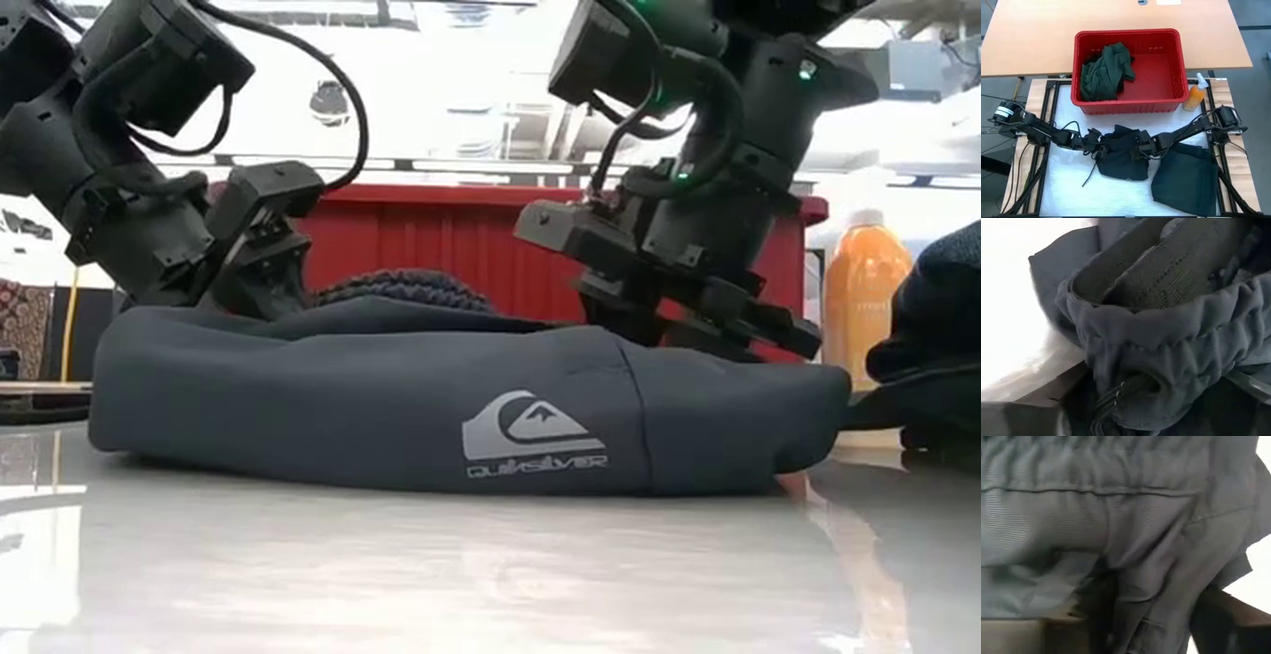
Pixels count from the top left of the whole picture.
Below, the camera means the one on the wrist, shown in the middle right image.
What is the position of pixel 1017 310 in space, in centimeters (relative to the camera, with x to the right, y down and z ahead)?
(-5.1, -0.8, 9.1)

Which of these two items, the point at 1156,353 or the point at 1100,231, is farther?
the point at 1100,231

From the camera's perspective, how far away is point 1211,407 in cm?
8.2

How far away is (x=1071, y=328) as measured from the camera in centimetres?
9.7

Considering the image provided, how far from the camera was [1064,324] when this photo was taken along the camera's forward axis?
0.320 ft

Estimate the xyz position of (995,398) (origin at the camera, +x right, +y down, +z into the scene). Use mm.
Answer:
(-56, 31, 84)

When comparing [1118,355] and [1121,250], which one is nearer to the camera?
[1118,355]

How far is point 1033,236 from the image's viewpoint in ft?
0.335

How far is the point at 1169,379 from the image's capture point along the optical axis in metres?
0.067

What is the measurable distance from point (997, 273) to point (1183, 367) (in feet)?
0.297

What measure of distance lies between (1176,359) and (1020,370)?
0.226 ft

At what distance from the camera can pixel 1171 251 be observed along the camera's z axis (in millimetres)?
93

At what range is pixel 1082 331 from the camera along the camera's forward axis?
0.073 m

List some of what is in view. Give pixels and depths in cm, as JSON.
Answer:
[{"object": "gathered elastic waistband", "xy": [1174, 333], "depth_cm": 6.4}]

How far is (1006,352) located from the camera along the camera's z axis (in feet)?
0.282

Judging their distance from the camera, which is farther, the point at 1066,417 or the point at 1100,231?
the point at 1100,231

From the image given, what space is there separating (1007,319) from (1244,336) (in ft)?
0.325

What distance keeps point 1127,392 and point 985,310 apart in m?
0.070
